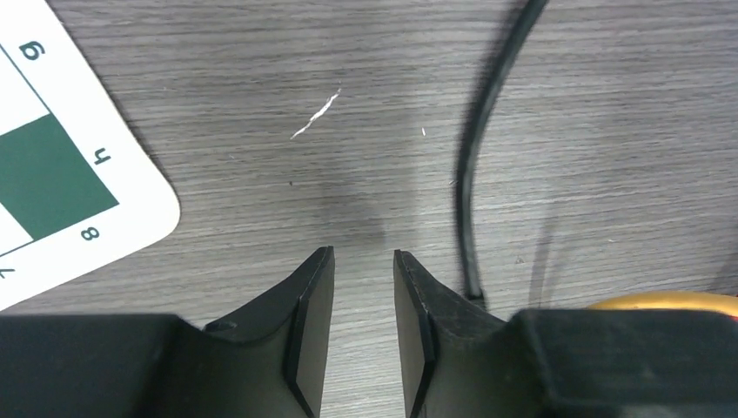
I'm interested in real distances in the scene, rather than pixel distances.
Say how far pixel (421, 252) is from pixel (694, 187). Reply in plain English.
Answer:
From pixel (421, 252) to pixel (694, 187) it is 13.1 cm.
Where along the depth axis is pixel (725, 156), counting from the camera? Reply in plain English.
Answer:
From where the picture was taken, pixel (725, 156) is about 16.8 cm away.
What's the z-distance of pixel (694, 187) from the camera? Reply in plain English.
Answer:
Pixel (694, 187) appears at a camera distance of 17.2 cm.
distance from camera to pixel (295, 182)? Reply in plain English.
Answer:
Seen from the camera, pixel (295, 182) lies at a depth of 14.9 cm.
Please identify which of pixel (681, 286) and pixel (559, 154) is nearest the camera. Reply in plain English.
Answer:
For pixel (681, 286) versus pixel (559, 154), closer to the camera is pixel (559, 154).
